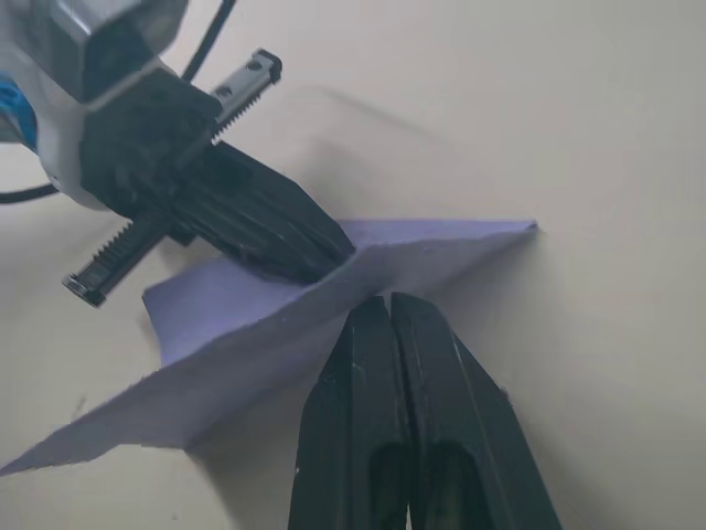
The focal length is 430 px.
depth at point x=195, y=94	14.7 centimeters
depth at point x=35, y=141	15.4 centimeters
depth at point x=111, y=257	14.8 centimeters
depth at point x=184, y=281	15.6 centimeters
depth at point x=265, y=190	14.3 centimeters
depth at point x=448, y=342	7.3 centimeters
